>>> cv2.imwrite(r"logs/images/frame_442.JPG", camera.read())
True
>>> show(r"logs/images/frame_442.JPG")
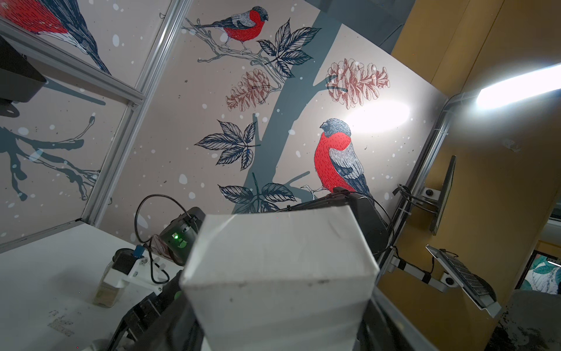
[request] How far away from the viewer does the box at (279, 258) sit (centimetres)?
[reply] 7.7
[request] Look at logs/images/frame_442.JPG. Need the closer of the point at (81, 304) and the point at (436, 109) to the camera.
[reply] point at (81, 304)
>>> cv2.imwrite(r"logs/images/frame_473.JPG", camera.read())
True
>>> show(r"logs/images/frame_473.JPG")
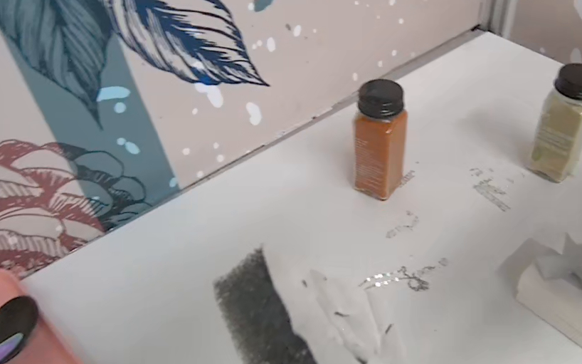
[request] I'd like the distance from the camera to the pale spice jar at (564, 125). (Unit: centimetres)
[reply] 44.5
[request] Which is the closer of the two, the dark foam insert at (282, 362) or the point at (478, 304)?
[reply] dark foam insert at (282, 362)
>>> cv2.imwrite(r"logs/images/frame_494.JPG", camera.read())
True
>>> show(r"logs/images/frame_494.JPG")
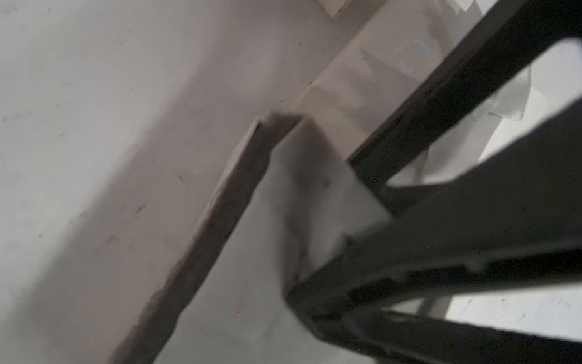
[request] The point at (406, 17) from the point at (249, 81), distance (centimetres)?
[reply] 5.7
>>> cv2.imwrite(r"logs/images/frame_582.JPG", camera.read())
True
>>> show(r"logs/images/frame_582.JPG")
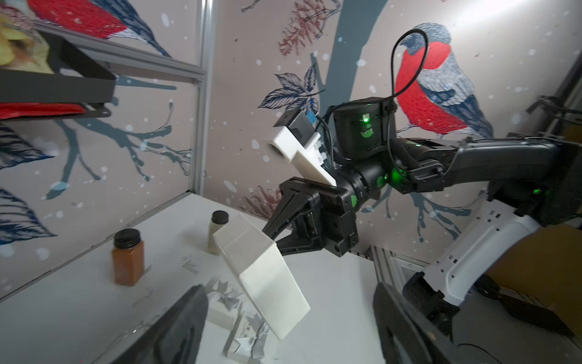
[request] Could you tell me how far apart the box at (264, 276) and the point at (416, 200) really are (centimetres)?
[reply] 70.3
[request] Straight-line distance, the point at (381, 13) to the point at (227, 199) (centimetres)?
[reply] 77.4
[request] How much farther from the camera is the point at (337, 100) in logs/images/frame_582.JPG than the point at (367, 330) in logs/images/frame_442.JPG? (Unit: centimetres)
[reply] 55.5
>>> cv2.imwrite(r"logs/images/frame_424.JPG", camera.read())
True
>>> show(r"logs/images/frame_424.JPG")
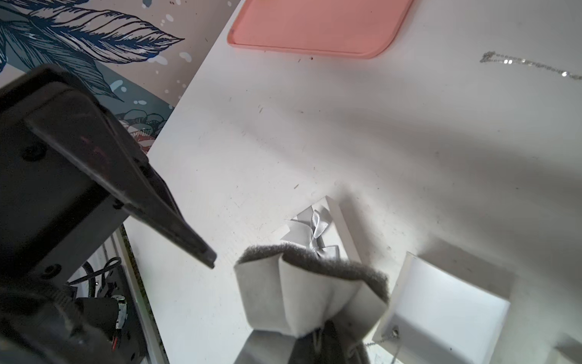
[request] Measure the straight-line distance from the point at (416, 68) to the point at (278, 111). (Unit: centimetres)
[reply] 19.9
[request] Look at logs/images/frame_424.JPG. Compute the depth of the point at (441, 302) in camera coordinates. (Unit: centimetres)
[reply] 19.6
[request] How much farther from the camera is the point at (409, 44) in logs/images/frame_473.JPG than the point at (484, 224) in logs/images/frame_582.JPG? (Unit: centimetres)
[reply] 33.1
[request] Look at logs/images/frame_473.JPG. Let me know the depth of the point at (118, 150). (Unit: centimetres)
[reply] 50.4
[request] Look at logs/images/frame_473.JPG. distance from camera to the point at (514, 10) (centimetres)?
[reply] 75.7
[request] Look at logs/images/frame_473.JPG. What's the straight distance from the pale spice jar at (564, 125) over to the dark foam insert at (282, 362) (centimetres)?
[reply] 45.4
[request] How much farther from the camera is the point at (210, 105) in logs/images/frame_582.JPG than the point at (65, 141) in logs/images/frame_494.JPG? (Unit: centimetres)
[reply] 61.7
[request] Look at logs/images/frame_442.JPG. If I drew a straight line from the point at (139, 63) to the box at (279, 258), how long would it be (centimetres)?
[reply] 78.4
